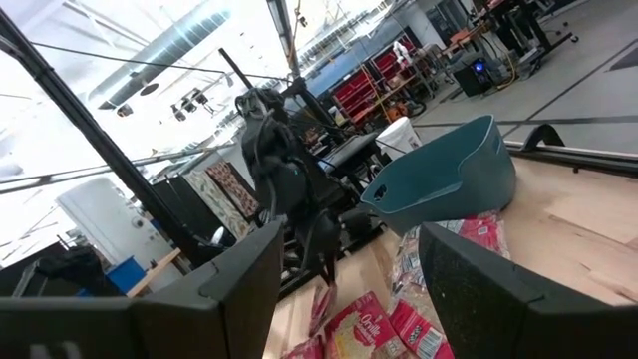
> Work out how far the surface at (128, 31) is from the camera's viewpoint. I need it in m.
3.36
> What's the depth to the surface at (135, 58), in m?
3.72
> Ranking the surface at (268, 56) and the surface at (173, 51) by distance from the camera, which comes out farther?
surface at (268, 56)
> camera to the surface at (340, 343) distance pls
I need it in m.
0.49
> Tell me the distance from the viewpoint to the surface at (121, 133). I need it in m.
4.32
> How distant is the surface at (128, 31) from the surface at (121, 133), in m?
1.49
